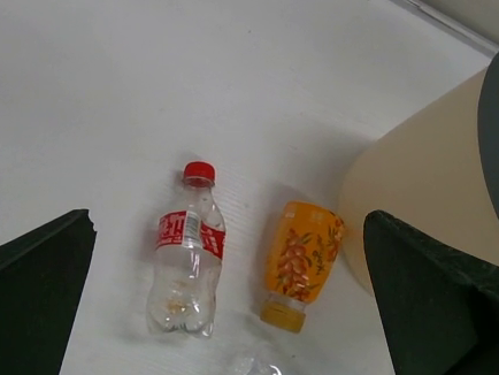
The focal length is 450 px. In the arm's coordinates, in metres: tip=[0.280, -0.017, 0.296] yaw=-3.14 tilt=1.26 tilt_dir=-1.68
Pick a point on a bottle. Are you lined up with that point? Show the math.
Bottle: pixel (189, 254)
Where the gripper would land if lowered vertically: (135, 291)
Error right in the image ≈ 0.036 m
Error up in the image ≈ 0.027 m
Image right, in the arm's axes = (cos(yaw), sin(yaw)) = (cos(-3.14), sin(-3.14)) = (-1.000, -0.002)
Image up, in the arm's axes = (-sin(yaw), cos(yaw)) = (0.002, -1.000)
Move = error right × image right + error up × image up = 0.036 × (-1.000, -0.002) + 0.027 × (0.002, -1.000) = (-0.036, -0.027) m
Target = tip + move = (0.280, -0.017) + (-0.036, -0.027) = (0.244, -0.044) m
Length of the move = √((-0.036)² + (-0.027)²) = 0.045 m
Lined up (within 0.02 m)? 0.045 ≥ 0.02, so no
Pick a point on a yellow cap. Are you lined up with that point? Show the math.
Yellow cap: pixel (278, 315)
Where the gripper would land if lowered vertically: (135, 291)
Error right in the image ≈ 0.125 m
Error up in the image ≈ -0.020 m
Image right, in the arm's axes = (cos(yaw), sin(yaw)) = (cos(-3.14), sin(-3.14)) = (-1.000, -0.002)
Image up, in the arm's axes = (-sin(yaw), cos(yaw)) = (0.002, -1.000)
Move = error right × image right + error up × image up = 0.125 × (-1.000, -0.002) + (-0.020) × (0.002, -1.000) = (-0.125, 0.020) m
Target = tip + move = (0.280, -0.017) + (-0.125, 0.020) = (0.155, 0.003) m
Length of the move = √((-0.125)² + 0.020²) = 0.127 m
Lined up (within 0.02 m)? 0.127 ≥ 0.02, so no
